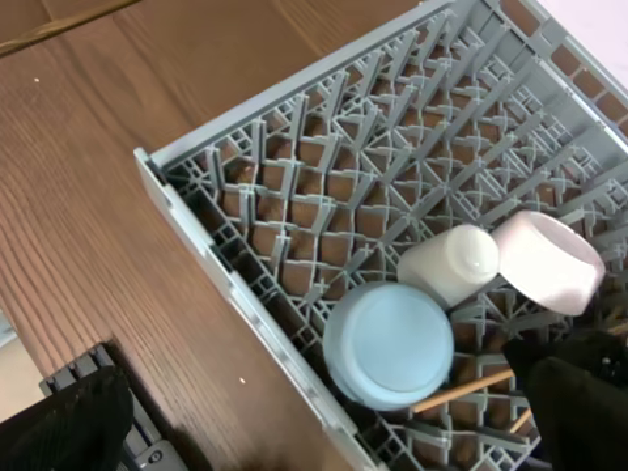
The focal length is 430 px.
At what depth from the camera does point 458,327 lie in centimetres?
45.5

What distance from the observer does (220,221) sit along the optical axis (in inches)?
18.03

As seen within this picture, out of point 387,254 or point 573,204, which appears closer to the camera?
point 387,254

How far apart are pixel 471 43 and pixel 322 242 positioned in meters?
0.35

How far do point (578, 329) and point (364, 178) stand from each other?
299mm

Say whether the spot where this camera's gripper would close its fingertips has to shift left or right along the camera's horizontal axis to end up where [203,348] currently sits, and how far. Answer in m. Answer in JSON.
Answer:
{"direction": "left", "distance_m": 0.112}

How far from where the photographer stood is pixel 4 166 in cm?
46.0

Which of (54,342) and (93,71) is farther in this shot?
(93,71)

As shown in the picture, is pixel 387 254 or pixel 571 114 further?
pixel 571 114

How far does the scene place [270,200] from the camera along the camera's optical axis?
1.561ft

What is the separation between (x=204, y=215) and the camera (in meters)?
0.46

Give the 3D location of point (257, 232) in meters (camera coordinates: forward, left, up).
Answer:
(0.462, 0.061, 0.004)

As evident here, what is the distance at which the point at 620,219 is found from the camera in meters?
0.52

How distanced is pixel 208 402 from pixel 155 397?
0.05 meters

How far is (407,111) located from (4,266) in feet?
1.57

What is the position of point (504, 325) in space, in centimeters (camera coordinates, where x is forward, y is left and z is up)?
(45.9, -20.9, -9.8)

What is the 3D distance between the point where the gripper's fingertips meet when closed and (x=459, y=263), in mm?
303

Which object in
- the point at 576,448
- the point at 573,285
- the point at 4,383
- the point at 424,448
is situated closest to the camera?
the point at 576,448

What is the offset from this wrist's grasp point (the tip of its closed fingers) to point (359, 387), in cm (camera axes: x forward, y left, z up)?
(24.9, -3.5, -9.0)

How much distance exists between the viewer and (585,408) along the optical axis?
6.0 cm

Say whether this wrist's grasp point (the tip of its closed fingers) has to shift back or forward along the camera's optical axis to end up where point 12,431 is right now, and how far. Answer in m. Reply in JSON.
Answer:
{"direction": "back", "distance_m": 0.026}

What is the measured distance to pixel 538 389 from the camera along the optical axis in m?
0.08

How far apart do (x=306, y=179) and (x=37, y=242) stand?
11.37 inches

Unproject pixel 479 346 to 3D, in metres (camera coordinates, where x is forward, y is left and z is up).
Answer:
(0.450, -0.178, -0.119)

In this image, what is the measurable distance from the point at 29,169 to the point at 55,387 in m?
0.23

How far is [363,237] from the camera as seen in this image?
470mm

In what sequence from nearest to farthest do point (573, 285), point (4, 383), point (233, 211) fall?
1. point (573, 285)
2. point (233, 211)
3. point (4, 383)
